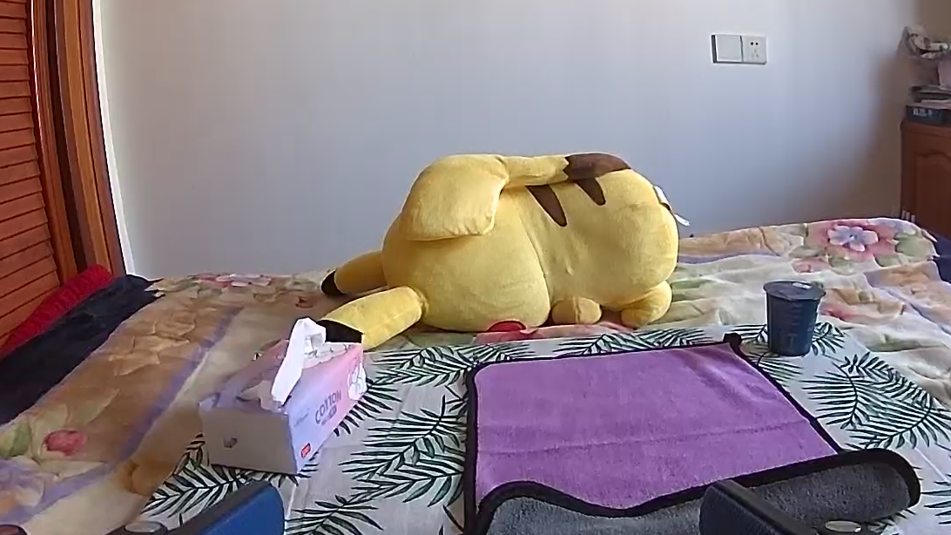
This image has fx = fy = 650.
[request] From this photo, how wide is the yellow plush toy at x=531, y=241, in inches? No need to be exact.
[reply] ~8in
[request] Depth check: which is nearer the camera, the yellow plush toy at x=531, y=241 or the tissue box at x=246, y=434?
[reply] the tissue box
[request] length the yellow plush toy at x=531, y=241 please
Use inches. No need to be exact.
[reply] ~18in
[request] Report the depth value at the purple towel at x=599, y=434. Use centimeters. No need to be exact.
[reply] ~50cm
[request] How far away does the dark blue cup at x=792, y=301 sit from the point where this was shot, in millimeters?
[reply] ~614mm
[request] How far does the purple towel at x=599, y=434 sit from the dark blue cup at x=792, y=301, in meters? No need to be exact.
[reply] ~0.27m
